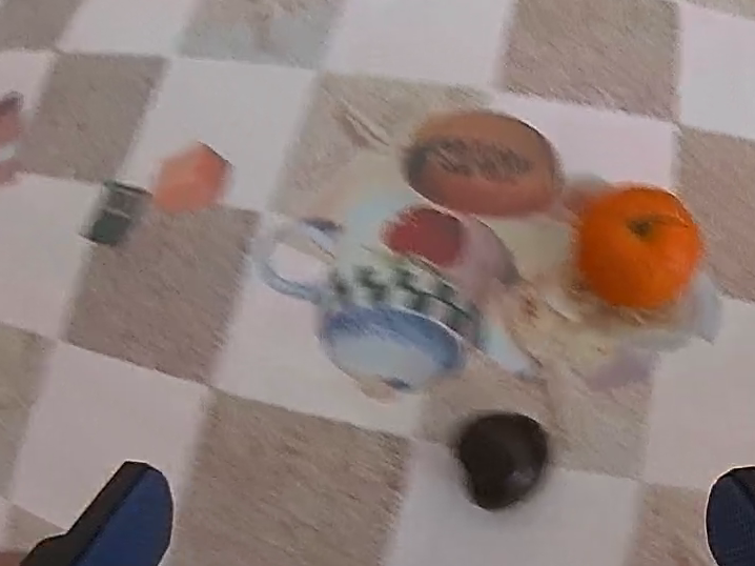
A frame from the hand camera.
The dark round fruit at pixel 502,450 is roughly two centimetres across.
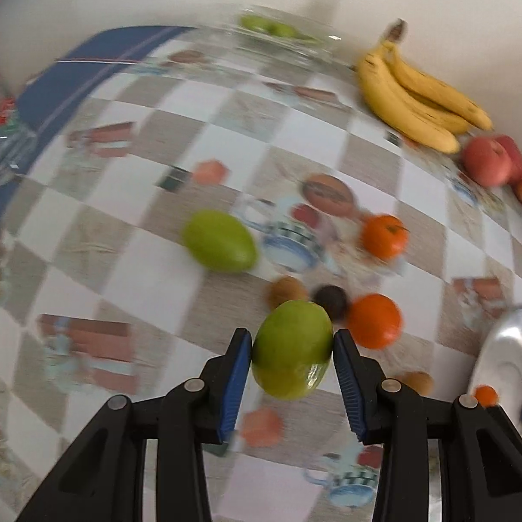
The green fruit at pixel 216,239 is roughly five centimetres across.
